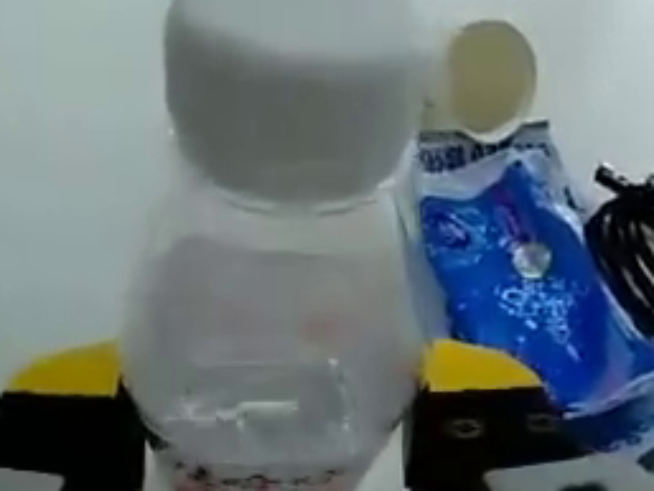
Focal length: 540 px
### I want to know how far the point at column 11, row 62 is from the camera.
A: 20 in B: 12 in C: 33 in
B

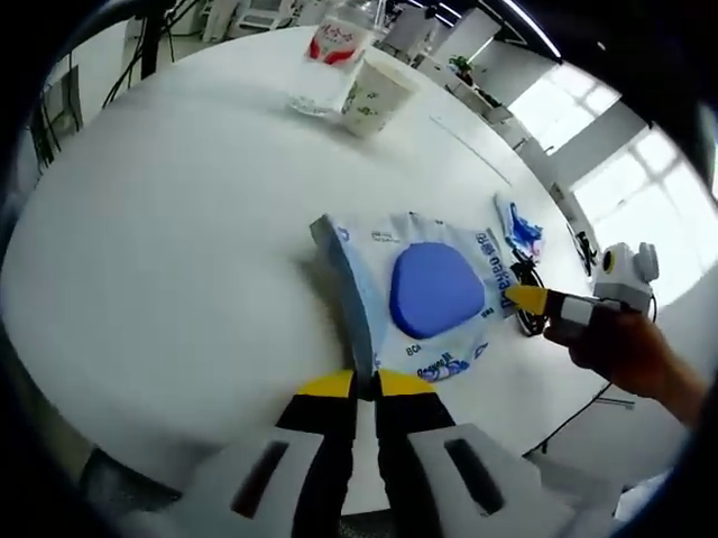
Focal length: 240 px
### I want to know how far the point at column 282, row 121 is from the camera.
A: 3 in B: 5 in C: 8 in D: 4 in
C

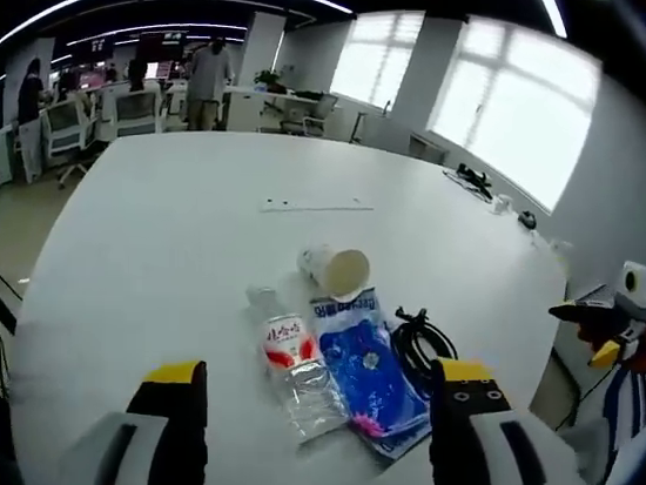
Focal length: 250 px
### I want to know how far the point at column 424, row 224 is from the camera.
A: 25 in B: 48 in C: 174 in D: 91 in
A

